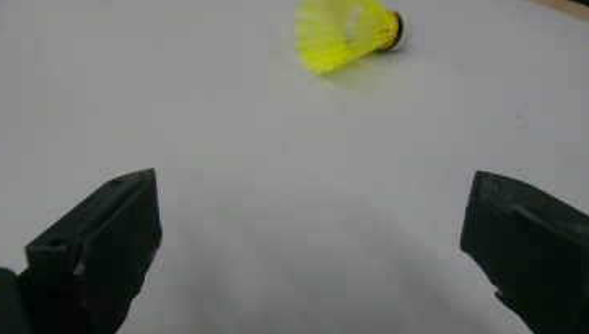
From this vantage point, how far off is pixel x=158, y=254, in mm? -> ~150 mm
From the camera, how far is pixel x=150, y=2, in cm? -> ~28 cm
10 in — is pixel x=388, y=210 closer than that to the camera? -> yes
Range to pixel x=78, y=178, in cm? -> ~17 cm
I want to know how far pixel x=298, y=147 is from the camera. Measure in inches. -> ~8 in
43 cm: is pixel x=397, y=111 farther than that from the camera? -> no
